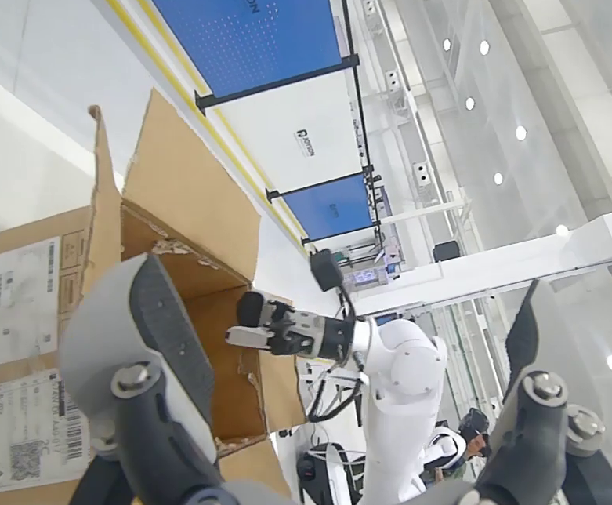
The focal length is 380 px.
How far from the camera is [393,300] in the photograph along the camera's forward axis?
6.061 meters

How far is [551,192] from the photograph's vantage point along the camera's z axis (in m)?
5.982

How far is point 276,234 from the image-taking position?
400.7 cm

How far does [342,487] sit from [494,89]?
699.1 cm

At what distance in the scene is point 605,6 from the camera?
5.192 m

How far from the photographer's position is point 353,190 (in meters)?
3.933

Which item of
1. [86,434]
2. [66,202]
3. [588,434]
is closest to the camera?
[588,434]

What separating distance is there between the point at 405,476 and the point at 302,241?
14.211ft

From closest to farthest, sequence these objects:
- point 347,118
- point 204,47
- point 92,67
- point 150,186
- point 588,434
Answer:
point 588,434 → point 150,186 → point 92,67 → point 204,47 → point 347,118

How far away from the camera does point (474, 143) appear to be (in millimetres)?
7135

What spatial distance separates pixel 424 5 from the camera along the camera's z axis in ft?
25.498

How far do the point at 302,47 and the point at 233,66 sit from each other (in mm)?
456

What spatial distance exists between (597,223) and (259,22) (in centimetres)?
570.0

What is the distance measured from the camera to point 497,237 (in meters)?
6.702

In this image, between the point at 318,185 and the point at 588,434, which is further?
the point at 318,185

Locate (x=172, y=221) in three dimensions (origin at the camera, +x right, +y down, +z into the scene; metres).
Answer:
(-0.140, -0.033, 0.415)

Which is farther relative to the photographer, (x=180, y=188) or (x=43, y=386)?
(x=180, y=188)

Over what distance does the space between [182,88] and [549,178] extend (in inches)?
240.28

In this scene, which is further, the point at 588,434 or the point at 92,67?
the point at 92,67

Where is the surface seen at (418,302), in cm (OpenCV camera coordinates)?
(184.8, 81.9, 598.6)

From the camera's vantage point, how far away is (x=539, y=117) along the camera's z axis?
6091mm

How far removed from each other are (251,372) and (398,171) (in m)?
6.755

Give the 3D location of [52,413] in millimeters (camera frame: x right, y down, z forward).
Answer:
(-191, 121, 292)
